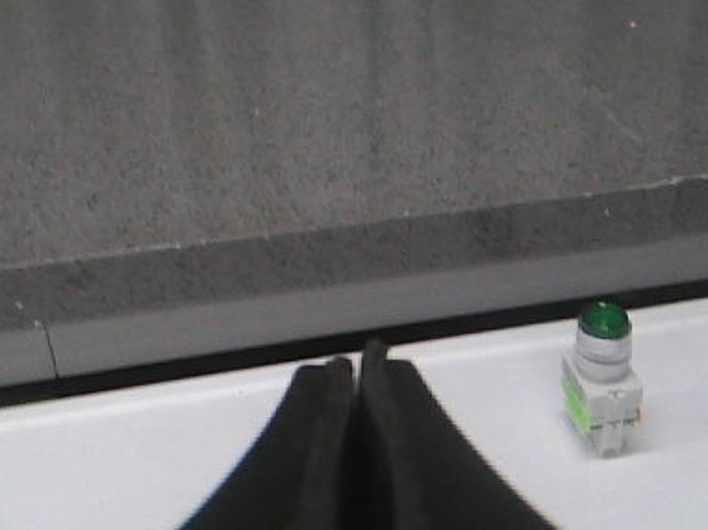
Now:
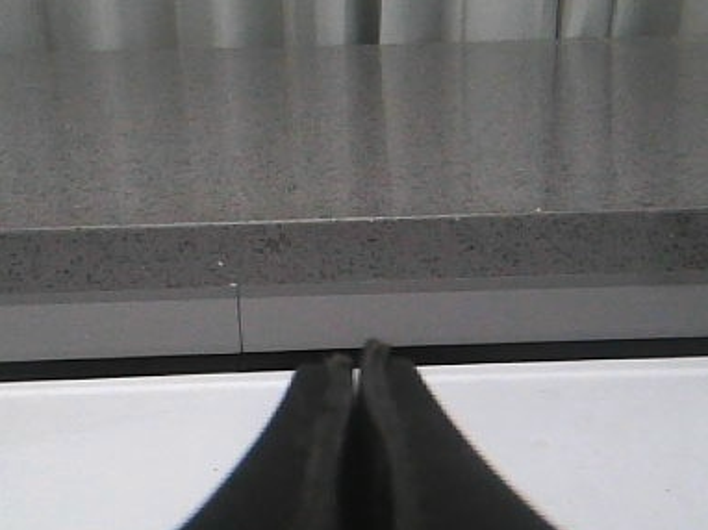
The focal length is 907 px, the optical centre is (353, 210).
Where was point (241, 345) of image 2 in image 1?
[56, 371]
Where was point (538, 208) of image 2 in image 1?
[346, 216]
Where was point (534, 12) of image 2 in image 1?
out of view
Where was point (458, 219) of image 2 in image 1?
[267, 238]
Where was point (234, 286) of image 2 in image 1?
[38, 324]
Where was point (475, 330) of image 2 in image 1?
[294, 329]
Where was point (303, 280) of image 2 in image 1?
[112, 310]
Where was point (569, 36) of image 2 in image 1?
out of view
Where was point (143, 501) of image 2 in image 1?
out of view
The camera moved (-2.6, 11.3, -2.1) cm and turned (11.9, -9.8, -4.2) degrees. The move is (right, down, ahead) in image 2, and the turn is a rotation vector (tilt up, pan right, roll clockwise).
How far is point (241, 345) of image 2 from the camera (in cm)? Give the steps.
In image 1: (56, 371)
Lens distortion: small
With the camera's turn undone = (56, 371) rotated by (-11.9, 9.8, 4.2) degrees = (191, 547)
Parallax in y = 547 - 345 = 202 px
Pixels from centre = 547 - 210 = 337 px
Depth = (focal length * move down - pixels from centre * move ahead) / parallax = (907 * 11.3 - 337 * (-2.1)) / 202 = (10249.1 - (-707.7)) / 202 = 10956.8 / 202 = 54.2 cm
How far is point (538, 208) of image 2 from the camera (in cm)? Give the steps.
In image 1: (346, 216)
Lens distortion: small
With the camera's turn undone = (346, 216) rotated by (-11.9, 9.8, 4.2) degrees = (497, 414)
Parallax in y = 414 - 208 = 206 px
Pixels from centre = 414 - 210 = 204 px
Depth = (focal length * move down - pixels from centre * move ahead) / parallax = (907 * 11.3 - 204 * (-2.1)) / 206 = (10249.1 - (-428.4)) / 206 = 10677.5 / 206 = 51.8 cm
